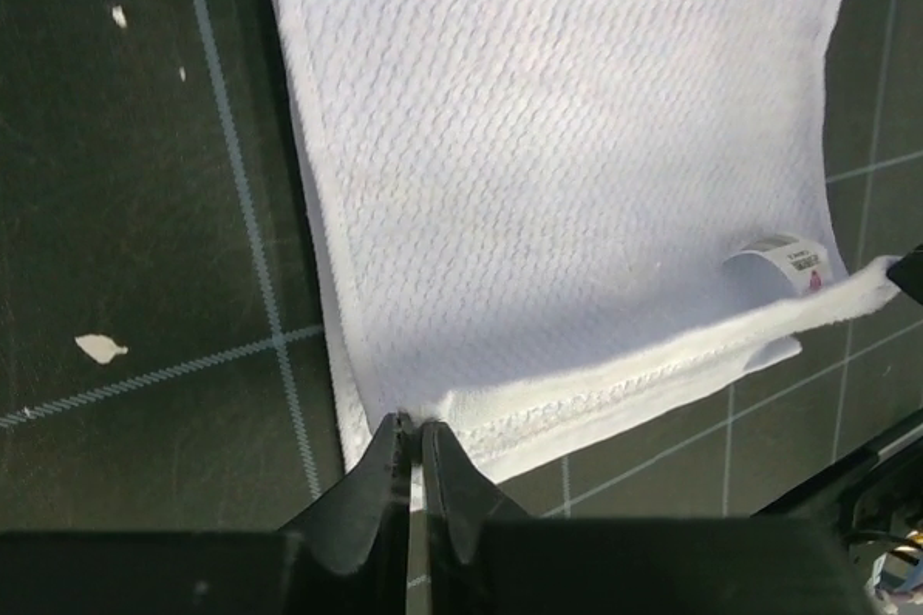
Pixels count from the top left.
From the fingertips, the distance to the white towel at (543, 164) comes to 105 millimeters.
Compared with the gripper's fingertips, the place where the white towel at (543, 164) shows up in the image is higher.
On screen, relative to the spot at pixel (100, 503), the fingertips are higher.
